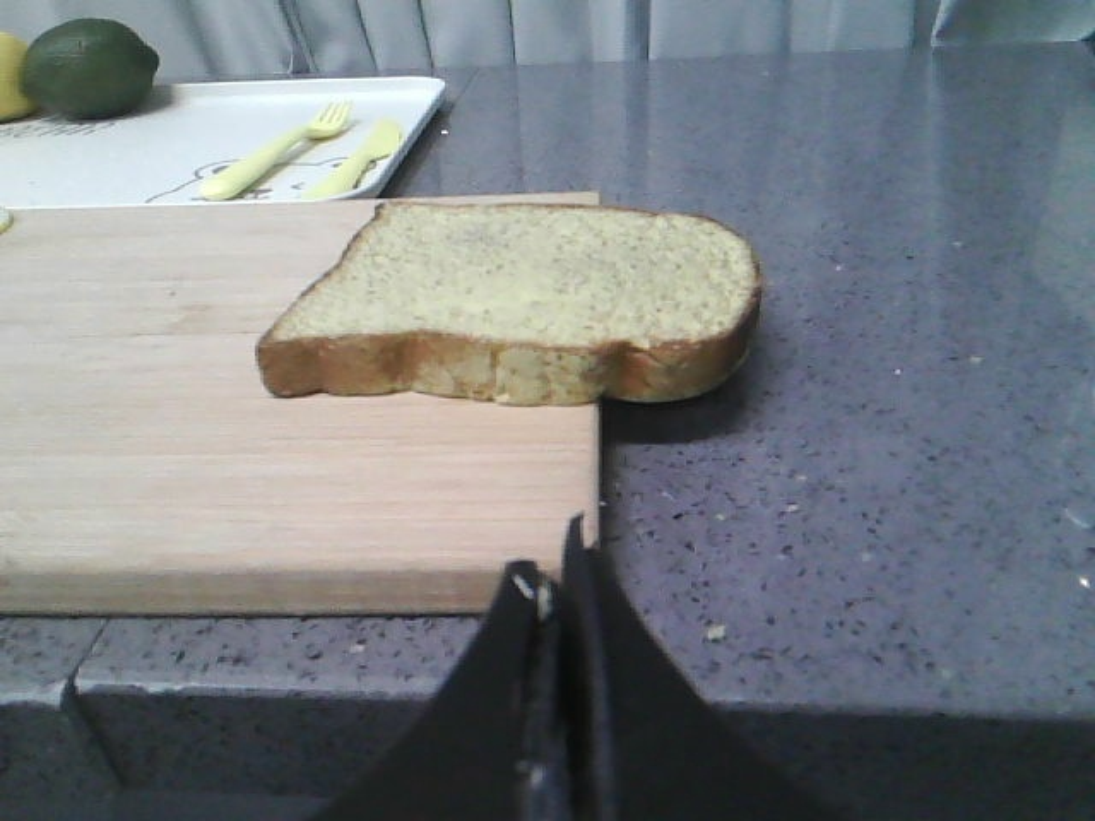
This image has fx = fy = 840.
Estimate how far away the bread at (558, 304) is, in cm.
26.0
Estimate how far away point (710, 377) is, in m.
0.239
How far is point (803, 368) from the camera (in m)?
0.279
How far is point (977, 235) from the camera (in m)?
0.360
